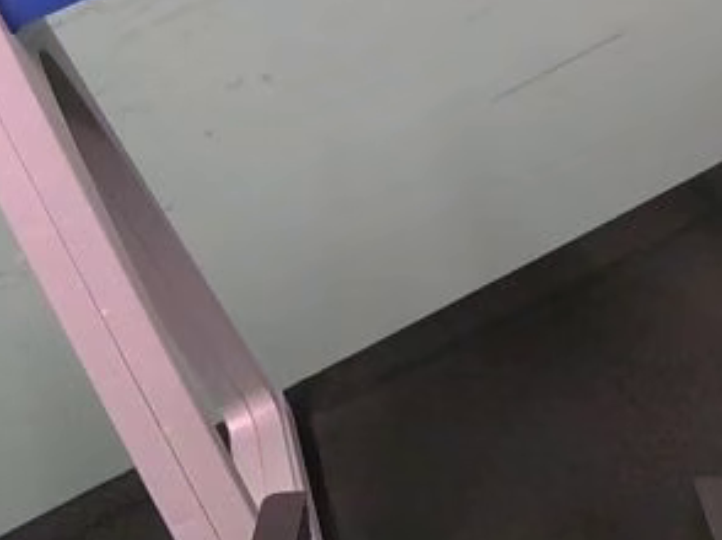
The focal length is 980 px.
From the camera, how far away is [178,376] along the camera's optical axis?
283 millimetres

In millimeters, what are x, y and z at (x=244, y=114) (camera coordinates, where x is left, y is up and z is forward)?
(81, 111, 694)

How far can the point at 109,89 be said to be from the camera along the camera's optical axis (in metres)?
0.672

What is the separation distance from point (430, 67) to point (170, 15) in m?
0.184

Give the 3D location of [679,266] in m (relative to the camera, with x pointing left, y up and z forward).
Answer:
(-0.131, 0.001, 0.394)

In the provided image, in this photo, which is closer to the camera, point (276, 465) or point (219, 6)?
point (276, 465)

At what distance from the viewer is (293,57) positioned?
2.224ft

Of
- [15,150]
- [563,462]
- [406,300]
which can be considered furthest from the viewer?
[406,300]

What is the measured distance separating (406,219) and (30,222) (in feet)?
1.624

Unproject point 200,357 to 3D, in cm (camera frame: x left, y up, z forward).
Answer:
(6.0, -3.2, 38.4)

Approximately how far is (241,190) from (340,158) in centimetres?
7.5

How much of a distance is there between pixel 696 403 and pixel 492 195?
0.426 m

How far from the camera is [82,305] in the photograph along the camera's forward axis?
27.9 cm

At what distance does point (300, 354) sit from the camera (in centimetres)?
78.9

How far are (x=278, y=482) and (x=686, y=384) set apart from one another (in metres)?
0.152

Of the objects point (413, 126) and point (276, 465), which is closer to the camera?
point (276, 465)

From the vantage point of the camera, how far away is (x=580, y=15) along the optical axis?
68.9cm

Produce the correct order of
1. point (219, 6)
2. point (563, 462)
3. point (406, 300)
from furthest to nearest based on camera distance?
point (406, 300) > point (219, 6) > point (563, 462)

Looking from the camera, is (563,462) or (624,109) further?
(624,109)

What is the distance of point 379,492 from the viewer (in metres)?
0.369

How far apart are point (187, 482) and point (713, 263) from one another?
8.79 inches

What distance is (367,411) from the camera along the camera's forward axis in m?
0.407

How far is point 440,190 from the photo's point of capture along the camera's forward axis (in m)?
0.745
